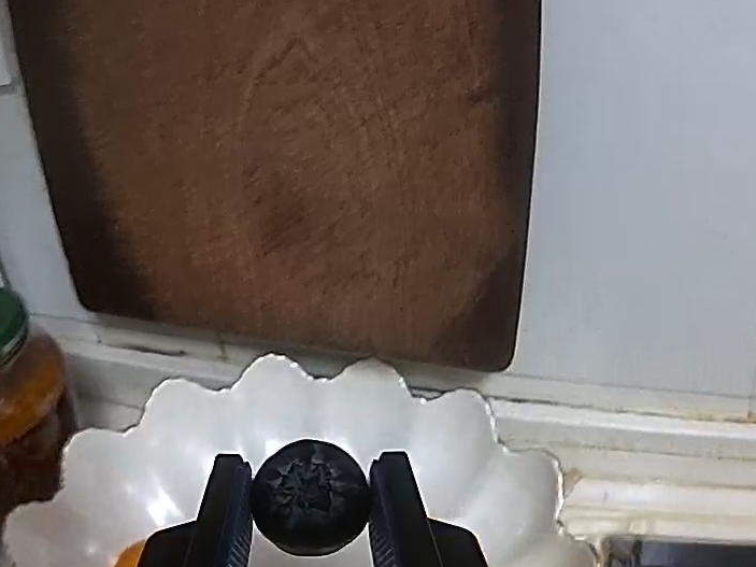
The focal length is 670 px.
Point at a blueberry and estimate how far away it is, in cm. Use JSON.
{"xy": [309, 487], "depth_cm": 11.6}
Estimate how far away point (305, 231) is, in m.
0.32
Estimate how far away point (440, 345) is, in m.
0.33
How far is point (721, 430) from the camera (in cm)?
33.4
